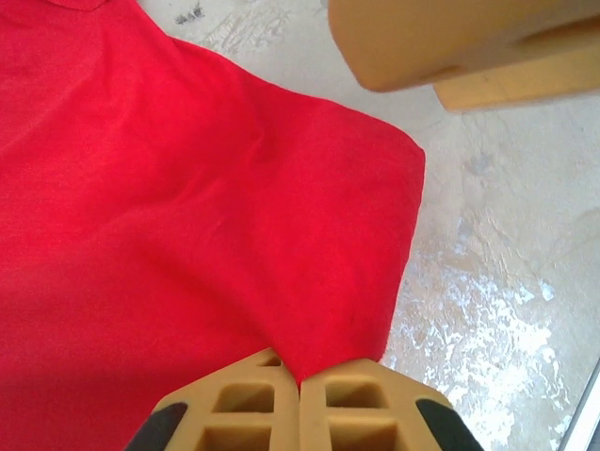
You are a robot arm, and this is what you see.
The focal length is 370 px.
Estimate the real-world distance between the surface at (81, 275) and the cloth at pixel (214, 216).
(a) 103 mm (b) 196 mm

(a) 103 mm

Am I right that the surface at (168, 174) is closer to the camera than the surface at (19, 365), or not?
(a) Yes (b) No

(b) No

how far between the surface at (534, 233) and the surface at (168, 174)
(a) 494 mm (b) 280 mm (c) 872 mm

(b) 280 mm

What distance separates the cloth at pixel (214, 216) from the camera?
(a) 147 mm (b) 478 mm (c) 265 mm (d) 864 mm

(c) 265 mm

